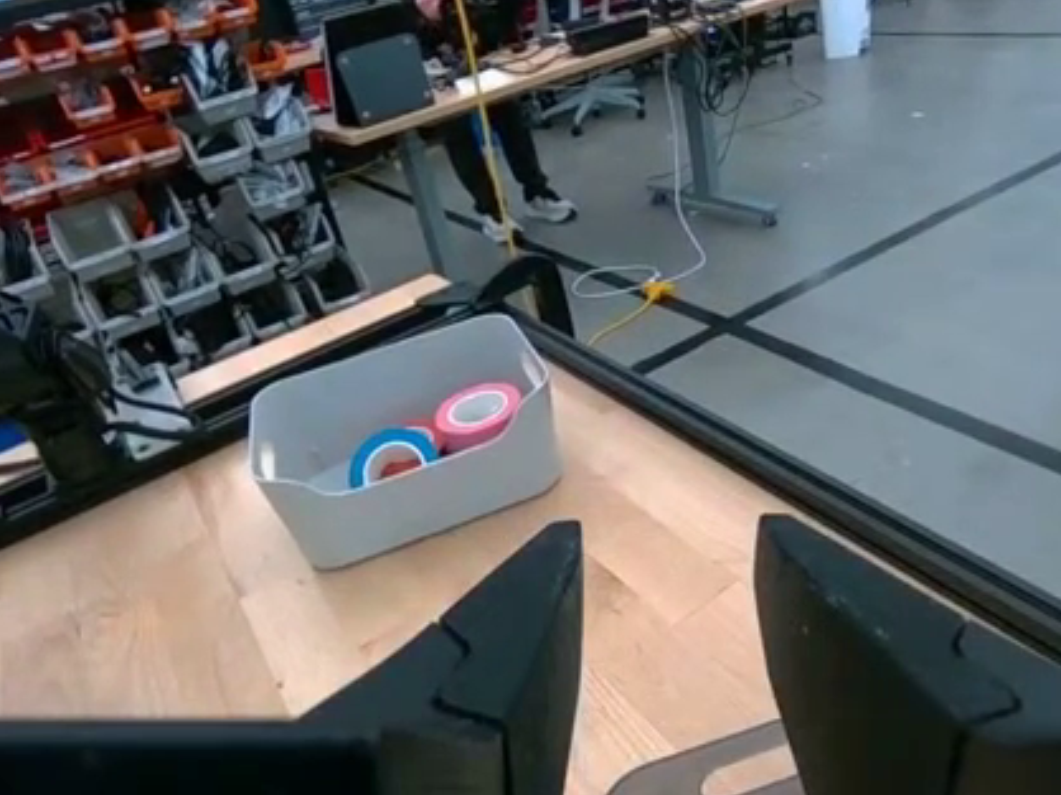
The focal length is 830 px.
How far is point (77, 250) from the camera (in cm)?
203.1
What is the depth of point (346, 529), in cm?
51.4
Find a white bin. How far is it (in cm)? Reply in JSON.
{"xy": [841, 24], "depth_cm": 489.4}
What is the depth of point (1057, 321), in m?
2.183
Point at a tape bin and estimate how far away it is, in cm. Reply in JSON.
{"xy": [333, 405], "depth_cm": 61.0}
